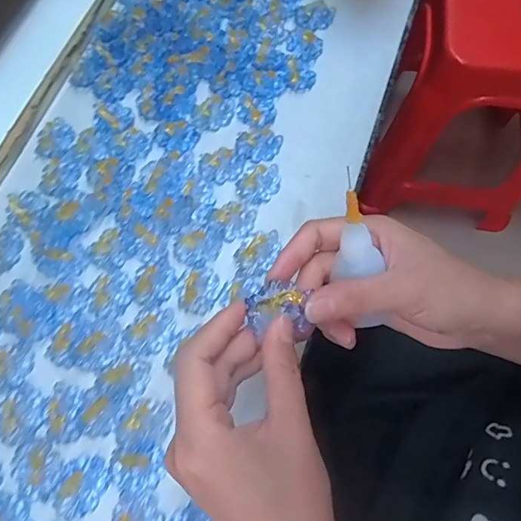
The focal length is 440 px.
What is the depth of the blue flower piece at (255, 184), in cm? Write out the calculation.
Opposite edges: (236, 184), (279, 184)
Real size: about 3.5 cm
Apparent size = 279 - 236 = 43 px
Depth = focal length * real size / apparent size = 440 * 3.5 / 43 = 35.8 cm
